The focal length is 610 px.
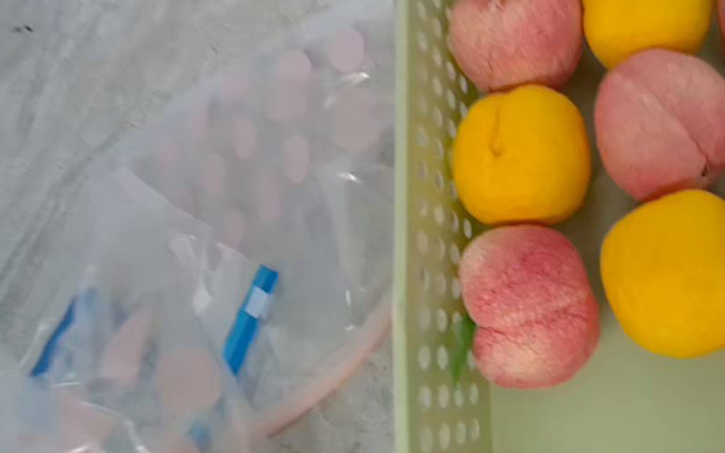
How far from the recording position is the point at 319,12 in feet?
1.376

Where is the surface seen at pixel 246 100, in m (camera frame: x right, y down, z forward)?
(-0.072, -0.078, 0.423)

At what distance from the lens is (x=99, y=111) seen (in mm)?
502

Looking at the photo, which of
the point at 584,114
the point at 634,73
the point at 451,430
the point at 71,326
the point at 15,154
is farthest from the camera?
the point at 15,154

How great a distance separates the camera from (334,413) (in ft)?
1.151

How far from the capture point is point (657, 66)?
23.6 cm

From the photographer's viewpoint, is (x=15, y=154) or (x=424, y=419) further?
(x=15, y=154)

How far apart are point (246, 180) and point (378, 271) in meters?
0.112

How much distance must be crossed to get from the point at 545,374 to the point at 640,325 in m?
0.045

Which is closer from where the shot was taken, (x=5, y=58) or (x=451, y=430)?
(x=451, y=430)

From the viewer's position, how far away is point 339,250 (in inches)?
14.44

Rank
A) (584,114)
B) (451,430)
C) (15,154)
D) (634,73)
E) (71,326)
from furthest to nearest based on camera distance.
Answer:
(15,154) → (71,326) → (584,114) → (451,430) → (634,73)

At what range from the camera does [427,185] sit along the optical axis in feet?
0.901

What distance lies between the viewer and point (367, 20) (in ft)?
1.286

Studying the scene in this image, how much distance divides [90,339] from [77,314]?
2.3cm

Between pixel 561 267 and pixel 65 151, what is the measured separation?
0.403m

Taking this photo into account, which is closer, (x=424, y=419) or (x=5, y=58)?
(x=424, y=419)

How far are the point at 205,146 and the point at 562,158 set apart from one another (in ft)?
0.852

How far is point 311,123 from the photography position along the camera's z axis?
394 mm

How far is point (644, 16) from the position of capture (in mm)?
251

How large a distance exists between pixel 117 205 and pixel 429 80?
271mm

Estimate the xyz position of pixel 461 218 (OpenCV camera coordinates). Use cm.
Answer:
(4.9, -0.4, 29.5)

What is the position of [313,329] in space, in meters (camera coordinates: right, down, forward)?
(-0.024, 0.054, 0.366)
